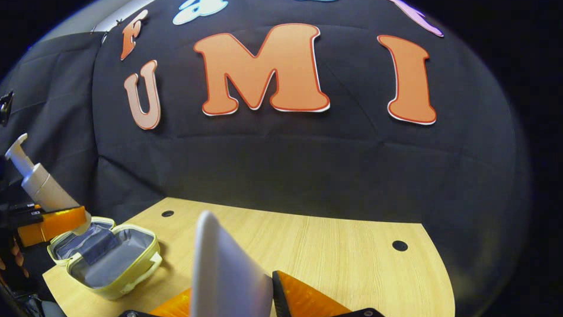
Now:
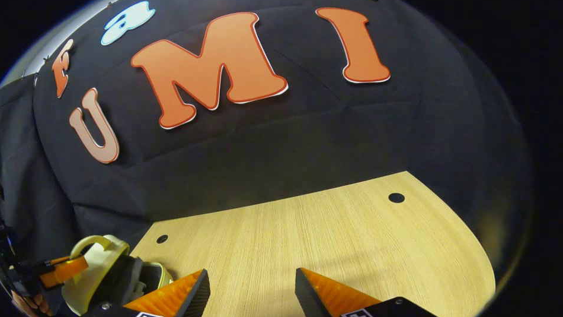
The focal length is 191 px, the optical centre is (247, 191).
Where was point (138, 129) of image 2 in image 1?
[182, 108]
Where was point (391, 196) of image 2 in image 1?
[395, 243]
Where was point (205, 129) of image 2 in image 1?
[242, 125]
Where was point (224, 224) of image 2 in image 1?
[228, 218]
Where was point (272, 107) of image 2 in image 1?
[309, 122]
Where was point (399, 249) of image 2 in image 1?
[377, 296]
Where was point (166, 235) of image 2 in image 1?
[172, 212]
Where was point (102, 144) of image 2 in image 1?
[146, 111]
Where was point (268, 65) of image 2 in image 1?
[317, 80]
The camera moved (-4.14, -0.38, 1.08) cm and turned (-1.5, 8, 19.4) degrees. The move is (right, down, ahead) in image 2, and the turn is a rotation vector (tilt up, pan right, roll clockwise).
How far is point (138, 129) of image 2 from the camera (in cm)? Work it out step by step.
In image 1: (182, 108)
Lens distortion: too large to triangulate
Depth ≈ 47.5 cm
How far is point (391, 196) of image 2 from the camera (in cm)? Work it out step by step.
In image 1: (395, 243)
Lens distortion: too large to triangulate
Depth ≈ 45.4 cm
